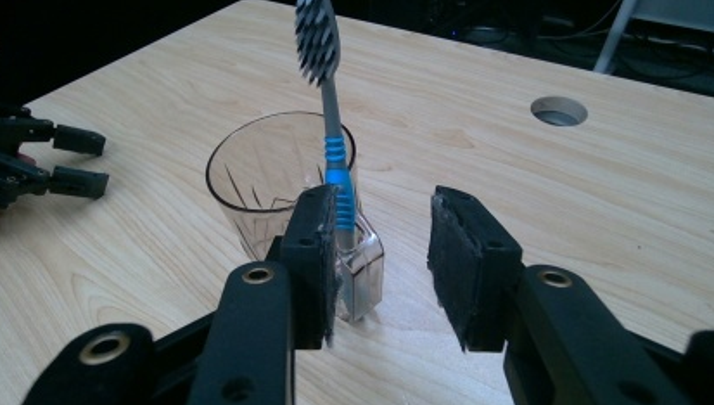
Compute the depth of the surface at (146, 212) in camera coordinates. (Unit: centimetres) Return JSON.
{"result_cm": 31.9}
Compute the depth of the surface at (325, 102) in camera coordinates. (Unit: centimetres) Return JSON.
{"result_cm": 13.9}
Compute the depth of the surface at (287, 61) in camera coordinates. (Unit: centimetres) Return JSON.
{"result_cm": 47.7}
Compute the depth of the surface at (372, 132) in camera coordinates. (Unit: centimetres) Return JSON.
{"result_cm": 36.3}
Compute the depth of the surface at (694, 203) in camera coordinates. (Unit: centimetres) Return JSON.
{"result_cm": 27.3}
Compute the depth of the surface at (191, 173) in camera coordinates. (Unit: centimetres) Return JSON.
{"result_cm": 34.7}
